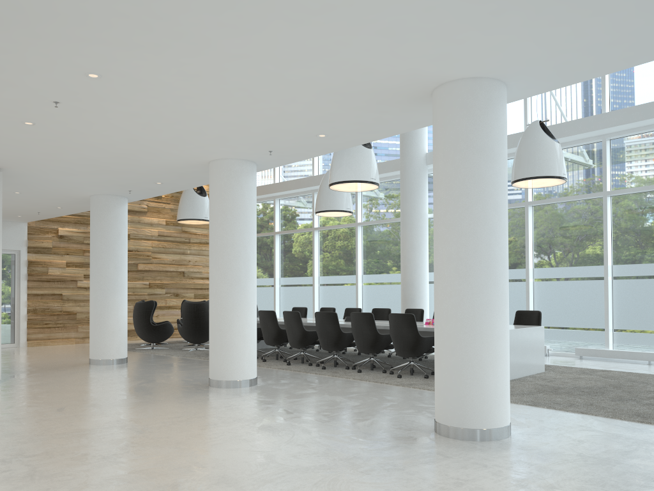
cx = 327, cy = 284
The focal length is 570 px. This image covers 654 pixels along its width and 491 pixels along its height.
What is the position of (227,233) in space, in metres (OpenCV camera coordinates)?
(-1.34, -0.69, 7.65)

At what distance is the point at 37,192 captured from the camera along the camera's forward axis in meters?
10.1

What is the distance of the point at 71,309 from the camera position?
584 inches

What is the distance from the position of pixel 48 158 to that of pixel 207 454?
5220mm

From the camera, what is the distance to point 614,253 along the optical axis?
10.8 metres

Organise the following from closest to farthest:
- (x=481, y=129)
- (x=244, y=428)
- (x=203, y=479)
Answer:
(x=203, y=479), (x=481, y=129), (x=244, y=428)

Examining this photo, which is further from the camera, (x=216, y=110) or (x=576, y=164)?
(x=576, y=164)

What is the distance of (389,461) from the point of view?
4.22 meters

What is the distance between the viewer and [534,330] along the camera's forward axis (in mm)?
8758

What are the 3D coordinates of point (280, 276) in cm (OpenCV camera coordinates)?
(-144, -25, 1738)

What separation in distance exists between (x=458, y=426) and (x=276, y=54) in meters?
3.39

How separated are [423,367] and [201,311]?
17.9 feet

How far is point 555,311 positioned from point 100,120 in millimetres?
9352

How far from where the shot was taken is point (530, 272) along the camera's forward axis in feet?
39.1

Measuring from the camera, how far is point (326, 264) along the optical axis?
1619 centimetres

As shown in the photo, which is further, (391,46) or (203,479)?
(391,46)

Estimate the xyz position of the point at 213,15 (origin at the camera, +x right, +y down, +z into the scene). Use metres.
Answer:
(-0.75, -1.79, 3.76)

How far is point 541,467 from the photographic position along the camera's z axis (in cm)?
405

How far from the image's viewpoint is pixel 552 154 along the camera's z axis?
29.7 feet

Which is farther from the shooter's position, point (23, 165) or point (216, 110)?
point (23, 165)

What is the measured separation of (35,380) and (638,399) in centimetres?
818

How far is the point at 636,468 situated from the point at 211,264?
5579 mm

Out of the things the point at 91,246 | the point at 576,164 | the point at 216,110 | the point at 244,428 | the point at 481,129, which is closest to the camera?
the point at 481,129
